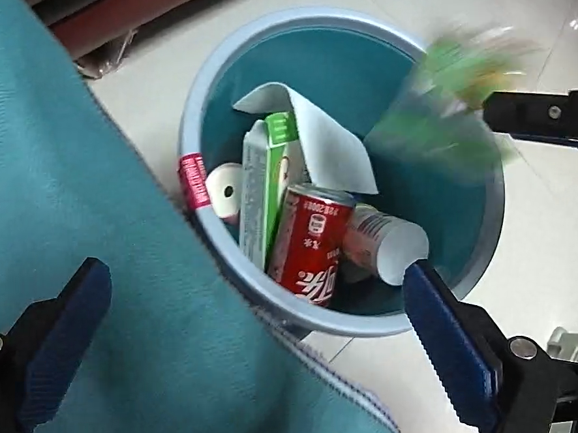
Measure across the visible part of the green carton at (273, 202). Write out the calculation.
Physical span ≈ 11.0 cm
Edges: (271, 252), (277, 112)
Span in pixels = √((277 - 271)² + (252 - 112)²) = 140 px
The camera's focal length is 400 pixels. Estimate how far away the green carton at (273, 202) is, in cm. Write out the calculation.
Distance = focal length · physical span / span in pixels = 400 · 11.0 / 140 = 31.4 cm
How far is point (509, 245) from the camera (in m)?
0.745
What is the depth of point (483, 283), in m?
0.697
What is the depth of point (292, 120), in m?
0.298
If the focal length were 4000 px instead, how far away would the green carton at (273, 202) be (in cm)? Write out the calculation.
Distance = focal length · physical span / span in pixels = 4000 · 11.0 / 140 = 314.3 cm
